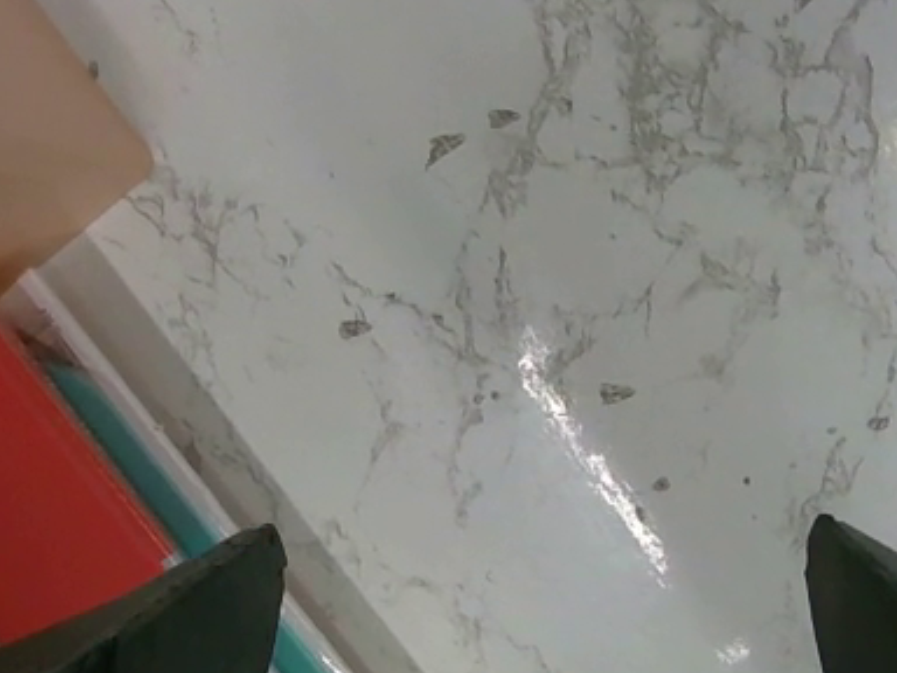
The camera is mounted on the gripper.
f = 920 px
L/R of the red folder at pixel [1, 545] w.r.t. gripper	Left.
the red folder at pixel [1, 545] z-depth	27.5cm.
